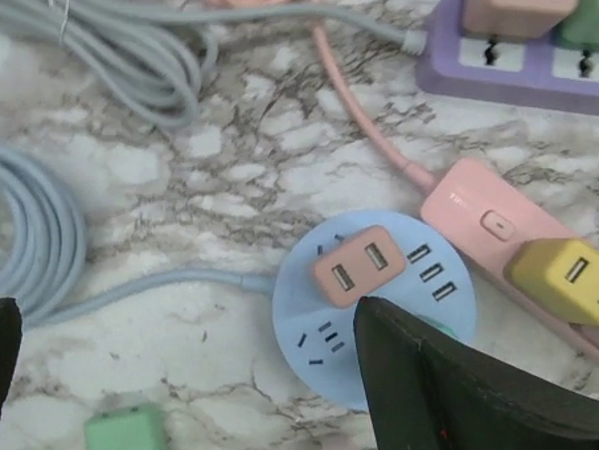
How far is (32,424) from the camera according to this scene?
324 millimetres

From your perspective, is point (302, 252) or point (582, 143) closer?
point (302, 252)

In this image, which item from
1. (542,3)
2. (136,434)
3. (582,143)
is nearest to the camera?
(542,3)

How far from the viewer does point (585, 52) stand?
33.1 cm

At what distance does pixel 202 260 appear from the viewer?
33.7cm

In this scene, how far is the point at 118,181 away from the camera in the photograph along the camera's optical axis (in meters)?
0.336

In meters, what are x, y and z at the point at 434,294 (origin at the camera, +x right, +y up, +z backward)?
(0.070, -0.037, -0.319)

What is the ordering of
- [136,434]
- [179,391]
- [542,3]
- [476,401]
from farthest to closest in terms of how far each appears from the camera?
1. [179,391]
2. [136,434]
3. [542,3]
4. [476,401]

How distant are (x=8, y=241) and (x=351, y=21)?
24.0 cm

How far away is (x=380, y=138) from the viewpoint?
340 mm

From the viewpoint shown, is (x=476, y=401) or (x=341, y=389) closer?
(x=476, y=401)

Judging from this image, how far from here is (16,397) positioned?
12.75 inches

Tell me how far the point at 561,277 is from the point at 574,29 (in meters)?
0.125

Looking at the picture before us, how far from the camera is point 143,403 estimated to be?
1.082 ft

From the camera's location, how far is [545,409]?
0.082 m

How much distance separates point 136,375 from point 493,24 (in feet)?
0.885

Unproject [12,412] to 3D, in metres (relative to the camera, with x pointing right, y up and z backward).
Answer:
(-0.174, -0.114, -0.323)

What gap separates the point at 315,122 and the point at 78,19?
0.487 ft

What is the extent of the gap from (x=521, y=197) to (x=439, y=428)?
0.808 ft

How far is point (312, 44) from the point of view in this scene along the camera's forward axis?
1.146ft

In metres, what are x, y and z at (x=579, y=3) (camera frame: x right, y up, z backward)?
(0.132, 0.106, -0.297)

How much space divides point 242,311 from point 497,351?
0.148 meters

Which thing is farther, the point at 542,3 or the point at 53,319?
the point at 53,319
